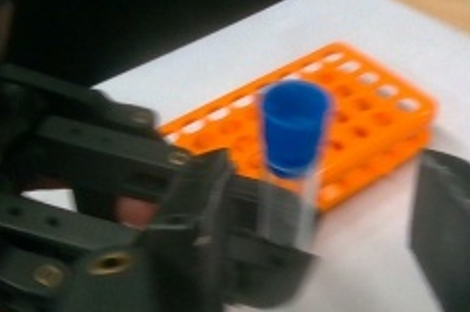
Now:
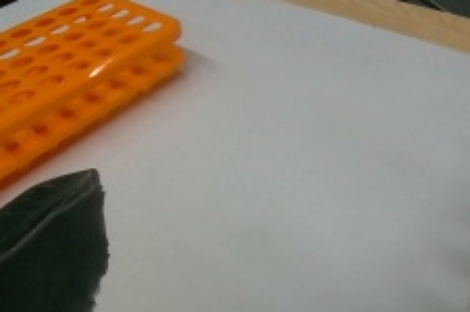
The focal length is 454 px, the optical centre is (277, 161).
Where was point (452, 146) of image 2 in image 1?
out of view
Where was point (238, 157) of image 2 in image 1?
out of view
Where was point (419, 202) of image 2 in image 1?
out of view
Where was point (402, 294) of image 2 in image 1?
out of view
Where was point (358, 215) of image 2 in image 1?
out of view
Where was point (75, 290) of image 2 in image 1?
on the gripper
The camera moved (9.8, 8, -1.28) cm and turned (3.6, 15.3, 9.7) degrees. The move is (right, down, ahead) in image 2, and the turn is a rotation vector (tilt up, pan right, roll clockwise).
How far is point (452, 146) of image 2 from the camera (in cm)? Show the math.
In image 1: out of view, so can't triangulate
Estimated depth: about 30.3 cm
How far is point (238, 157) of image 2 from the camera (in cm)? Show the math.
In image 1: out of view, so can't triangulate
Estimated depth: about 31.3 cm
